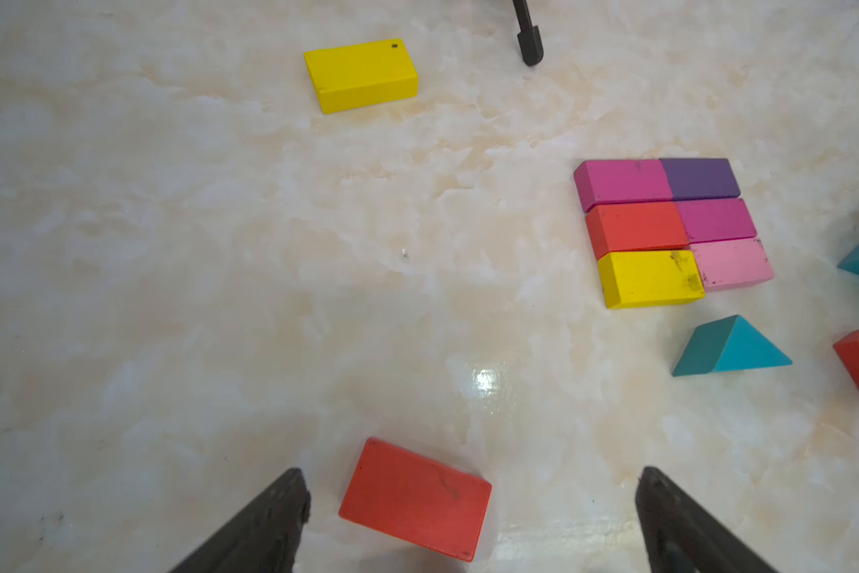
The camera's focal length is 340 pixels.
<question>How long is the rectangle at pixel (410, 497), as best you can tell?
A: 0.105m B: 0.033m C: 0.059m D: 0.187m</question>
<answer>C</answer>
<question>Could you estimate how far the teal triangle at pixel (750, 351) is from the camera?
A: 0.186m B: 0.092m C: 0.045m D: 0.022m</question>
<answer>A</answer>
